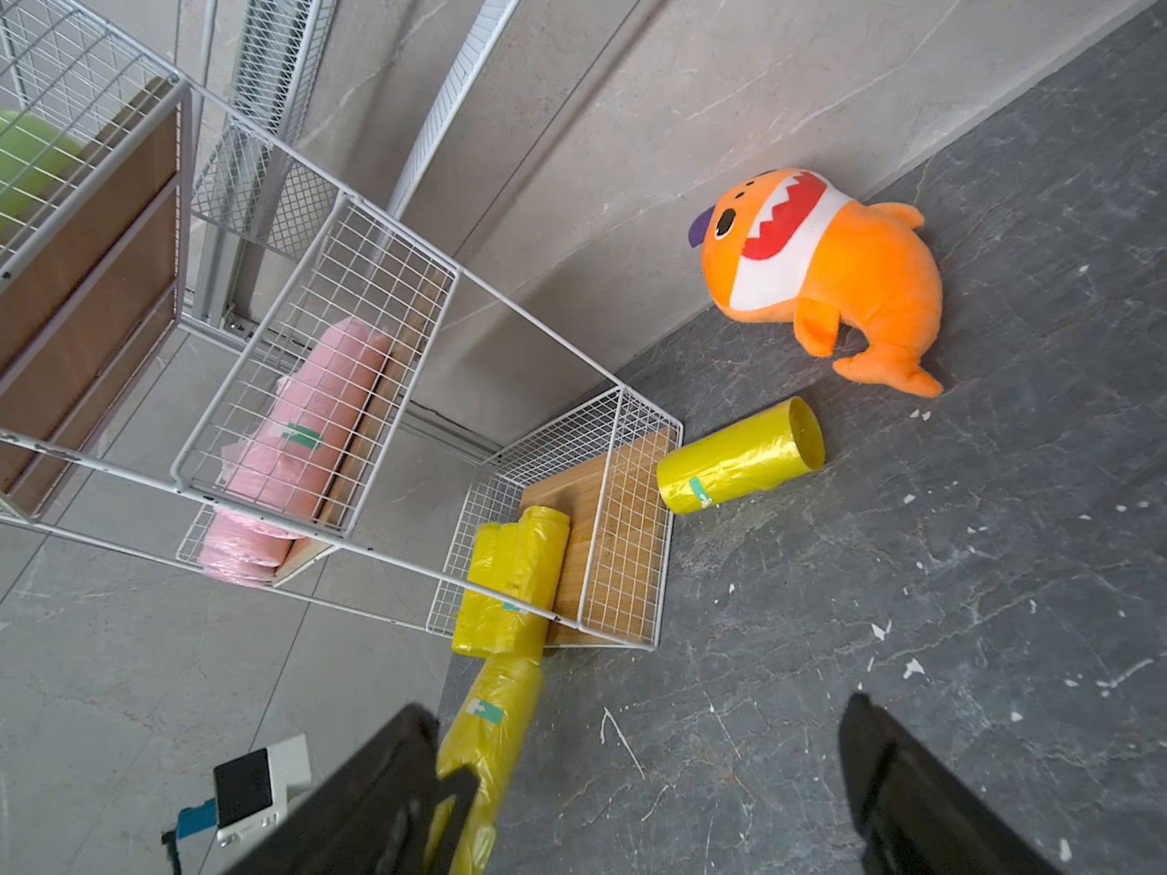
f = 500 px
Operator: Estimate the yellow roll at column 765, row 450's real width, not how big it looks in the image. I need it in m.
Robot: I'd put it at 0.049 meters.
Operator: Length of the yellow roll at column 765, row 450 (m)?
Robot: It's about 0.132 meters long.
Operator: Quick check: how far is the orange plush shark at column 815, row 260 from the yellow roll at column 765, row 450 (m)?
Robot: 0.129 meters or so.
